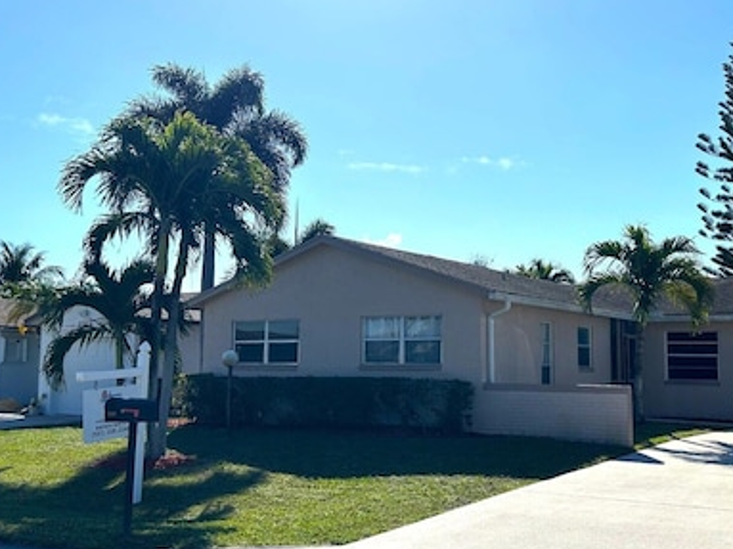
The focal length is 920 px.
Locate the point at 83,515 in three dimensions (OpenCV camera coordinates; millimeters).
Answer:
(-3120, 2659, 10307)

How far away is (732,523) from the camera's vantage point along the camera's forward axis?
9.33 m

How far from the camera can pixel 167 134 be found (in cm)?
1437

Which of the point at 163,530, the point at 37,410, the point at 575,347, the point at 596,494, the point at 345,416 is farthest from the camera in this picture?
the point at 37,410

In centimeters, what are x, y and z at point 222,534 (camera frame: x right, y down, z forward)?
(-138, 252, 899)

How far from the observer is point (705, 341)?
72.6 feet

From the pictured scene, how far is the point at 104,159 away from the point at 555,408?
8918 mm

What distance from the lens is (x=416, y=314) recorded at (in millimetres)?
18684

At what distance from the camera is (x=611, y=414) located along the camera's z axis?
15918mm

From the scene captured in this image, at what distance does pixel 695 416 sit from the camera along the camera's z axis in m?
22.1

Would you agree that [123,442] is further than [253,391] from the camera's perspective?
No

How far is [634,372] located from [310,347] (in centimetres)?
749

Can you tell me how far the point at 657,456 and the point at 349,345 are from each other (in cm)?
709

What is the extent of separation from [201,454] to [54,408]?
12211 millimetres

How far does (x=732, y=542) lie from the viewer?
8408 millimetres

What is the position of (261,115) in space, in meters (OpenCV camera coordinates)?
(-4.12, -6.23, 36.00)

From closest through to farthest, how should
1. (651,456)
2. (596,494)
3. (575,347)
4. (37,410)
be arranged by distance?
(596,494)
(651,456)
(575,347)
(37,410)

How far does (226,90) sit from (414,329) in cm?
1982

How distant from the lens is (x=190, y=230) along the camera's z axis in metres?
15.0

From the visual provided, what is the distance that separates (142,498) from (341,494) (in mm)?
2404

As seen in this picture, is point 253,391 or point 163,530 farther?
point 253,391

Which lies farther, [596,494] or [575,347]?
[575,347]

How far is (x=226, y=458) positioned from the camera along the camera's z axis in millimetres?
14759
